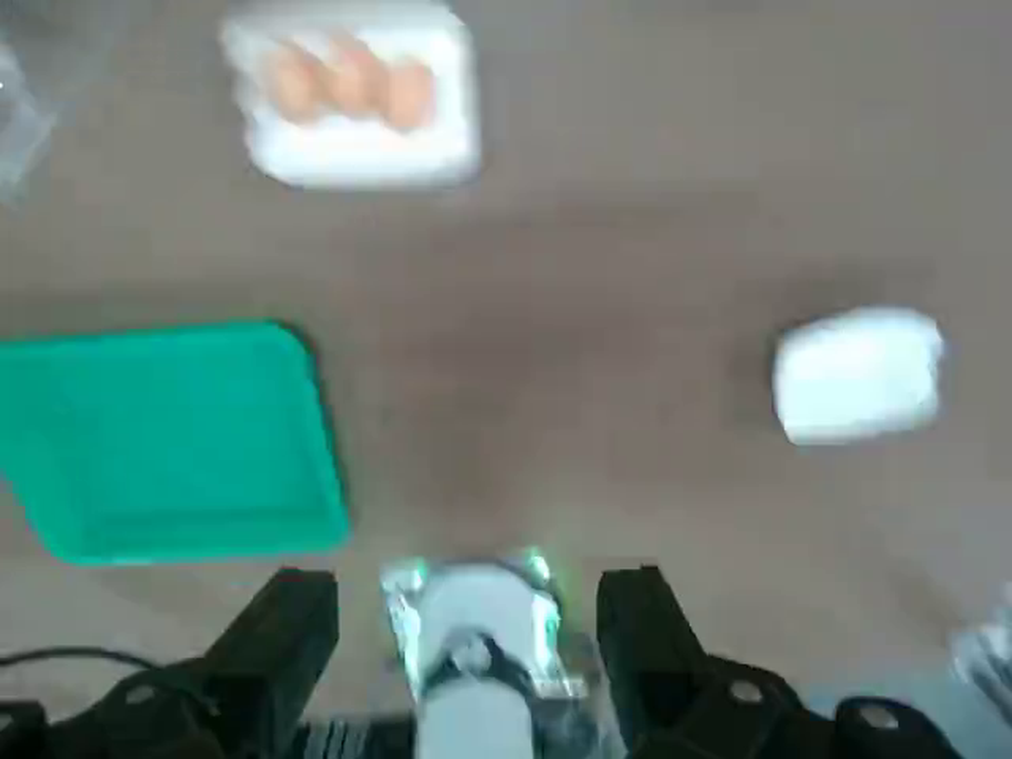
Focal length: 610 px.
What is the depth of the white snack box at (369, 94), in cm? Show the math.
Actual span ≈ 19.6 cm
Edge pixels: (234, 94), (476, 94)
Span in pixels = 476 - 234 = 242 px
Distance from the camera = focal length · actual span / span in pixels = 610 · 19.6 / 242 = 49.4 cm
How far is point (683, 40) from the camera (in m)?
0.476
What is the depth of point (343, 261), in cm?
55.1
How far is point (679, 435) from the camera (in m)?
0.639
